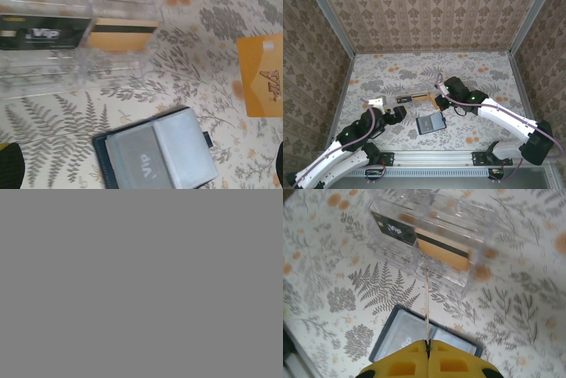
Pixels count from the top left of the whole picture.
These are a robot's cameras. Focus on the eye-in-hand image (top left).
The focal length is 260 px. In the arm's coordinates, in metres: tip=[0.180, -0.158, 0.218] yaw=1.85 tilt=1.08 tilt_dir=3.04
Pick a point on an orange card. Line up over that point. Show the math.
Orange card: at (271, 77)
Where the gripper would land: (26, 185)
Offset right in the image ≈ 0.161 m
Offset up in the image ≈ 0.084 m
Image right, in the arm's axes = (cos(yaw), sin(yaw)) = (cos(1.85), sin(1.85)) = (-0.276, 0.961)
Image up, in the arm's axes = (-sin(yaw), cos(yaw)) = (-0.961, -0.276)
Move = offset right × image right + offset up × image up = 0.161 × (-0.276, 0.961) + 0.084 × (-0.961, -0.276) = (-0.125, 0.132) m
Goal = tip + move = (0.180, -0.158) + (-0.125, 0.132) = (0.055, -0.026) m
Distance to move = √((-0.125)² + 0.132²) = 0.182 m
Lined up before moving (within 0.02 m)? 0.182 ≥ 0.02, so no
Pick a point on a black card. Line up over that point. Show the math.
Black card: at (38, 33)
Where the gripper would land: (26, 185)
Offset right in the image ≈ -0.026 m, after correcting for the viewing angle (in raw pixels, the point is right of the landing spot)
Offset up in the image ≈ 0.132 m
Image right, in the arm's axes = (cos(yaw), sin(yaw)) = (cos(1.85), sin(1.85)) = (-0.276, 0.961)
Image up, in the arm's axes = (-sin(yaw), cos(yaw)) = (-0.961, -0.276)
Move = offset right × image right + offset up × image up = -0.026 × (-0.276, 0.961) + 0.132 × (-0.961, -0.276) = (-0.120, -0.061) m
Goal = tip + move = (0.180, -0.158) + (-0.120, -0.061) = (0.060, -0.219) m
Distance to move = √((-0.120)² + (-0.061)²) = 0.135 m
Lined up before moving (within 0.02 m)? 0.135 ≥ 0.02, so no
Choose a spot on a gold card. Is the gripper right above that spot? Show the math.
Gold card: at (123, 34)
Where the gripper would land: (26, 185)
Offset right in the image ≈ 0.067 m
Offset up in the image ≈ 0.163 m
Image right, in the arm's axes = (cos(yaw), sin(yaw)) = (cos(1.85), sin(1.85)) = (-0.276, 0.961)
Image up, in the arm's axes = (-sin(yaw), cos(yaw)) = (-0.961, -0.276)
Move = offset right × image right + offset up × image up = 0.067 × (-0.276, 0.961) + 0.163 × (-0.961, -0.276) = (-0.175, 0.019) m
Goal = tip + move = (0.180, -0.158) + (-0.175, 0.019) = (0.005, -0.139) m
Distance to move = √((-0.175)² + 0.019²) = 0.176 m
Lined up (within 0.02 m)? 0.176 ≥ 0.02, so no
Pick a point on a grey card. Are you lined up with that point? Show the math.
Grey card: at (142, 165)
Where the gripper would land: (26, 185)
Offset right in the image ≈ 0.123 m
Offset up in the image ≈ 0.024 m
Image right, in the arm's axes = (cos(yaw), sin(yaw)) = (cos(1.85), sin(1.85)) = (-0.276, 0.961)
Image up, in the arm's axes = (-sin(yaw), cos(yaw)) = (-0.961, -0.276)
Move = offset right × image right + offset up × image up = 0.123 × (-0.276, 0.961) + 0.024 × (-0.961, -0.276) = (-0.057, 0.112) m
Goal = tip + move = (0.180, -0.158) + (-0.057, 0.112) = (0.123, -0.046) m
Distance to move = √((-0.057)² + 0.112²) = 0.126 m
Lined up (within 0.02 m)? 0.126 ≥ 0.02, so no
